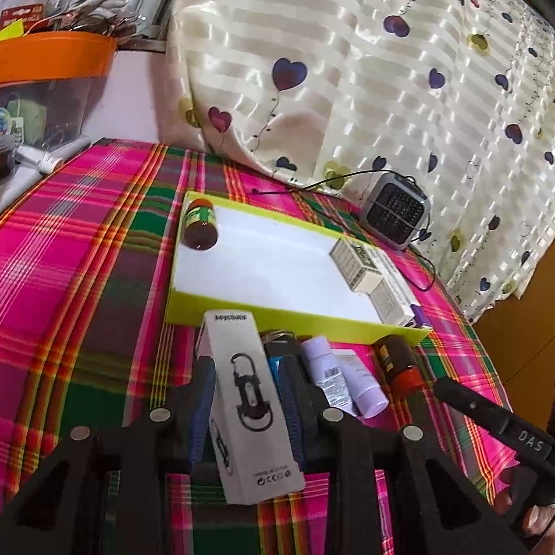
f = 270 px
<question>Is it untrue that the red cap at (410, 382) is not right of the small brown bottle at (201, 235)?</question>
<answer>yes</answer>
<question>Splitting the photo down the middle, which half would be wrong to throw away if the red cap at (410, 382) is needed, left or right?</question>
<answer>right</answer>
